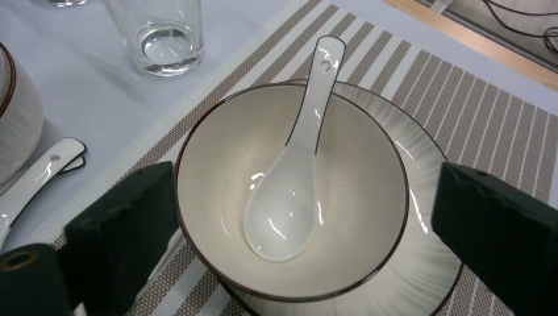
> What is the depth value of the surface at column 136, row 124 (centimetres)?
It's roughly 22.7 centimetres from the lens.
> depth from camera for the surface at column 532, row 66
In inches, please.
It's roughly 12.9 inches from the lens.
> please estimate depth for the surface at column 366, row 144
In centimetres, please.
Maybe 17.0 centimetres.
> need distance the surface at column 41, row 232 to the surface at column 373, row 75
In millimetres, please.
Somewhere around 294 millimetres.
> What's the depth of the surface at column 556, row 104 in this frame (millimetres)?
The depth is 291 millimetres.
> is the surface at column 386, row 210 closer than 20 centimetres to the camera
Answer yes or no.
yes
